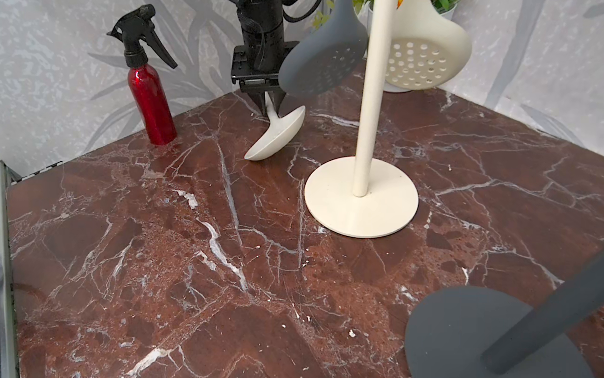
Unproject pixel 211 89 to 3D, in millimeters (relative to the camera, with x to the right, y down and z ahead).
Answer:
(-204, -203, 700)

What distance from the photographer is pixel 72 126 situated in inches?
21.65

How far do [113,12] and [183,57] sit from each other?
0.138 metres

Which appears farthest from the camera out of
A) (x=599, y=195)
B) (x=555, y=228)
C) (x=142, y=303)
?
(x=599, y=195)

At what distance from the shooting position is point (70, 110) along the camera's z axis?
0.538 meters

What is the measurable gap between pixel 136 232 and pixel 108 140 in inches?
12.47

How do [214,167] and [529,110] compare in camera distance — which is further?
[529,110]

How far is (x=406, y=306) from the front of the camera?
318 millimetres

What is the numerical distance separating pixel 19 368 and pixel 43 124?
1.361 ft

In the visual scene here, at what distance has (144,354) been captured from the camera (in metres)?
0.274

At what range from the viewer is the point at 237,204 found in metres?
0.418

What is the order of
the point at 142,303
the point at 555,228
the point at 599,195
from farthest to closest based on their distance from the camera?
the point at 599,195
the point at 555,228
the point at 142,303

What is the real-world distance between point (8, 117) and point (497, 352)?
28.52 inches

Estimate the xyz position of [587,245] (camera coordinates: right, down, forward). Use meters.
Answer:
(0.295, 0.058, 0.373)

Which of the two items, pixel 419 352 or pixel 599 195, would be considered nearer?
pixel 419 352

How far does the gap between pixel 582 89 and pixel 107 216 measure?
66.8cm

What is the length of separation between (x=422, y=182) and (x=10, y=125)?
0.661m

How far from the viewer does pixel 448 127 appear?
53.2cm

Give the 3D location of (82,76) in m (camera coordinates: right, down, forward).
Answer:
(-0.390, -0.185, 0.530)

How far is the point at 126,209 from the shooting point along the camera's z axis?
0.411m

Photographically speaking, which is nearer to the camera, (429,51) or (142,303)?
(142,303)

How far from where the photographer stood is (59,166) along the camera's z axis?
0.482 m

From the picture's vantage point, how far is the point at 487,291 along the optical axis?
0.327 m
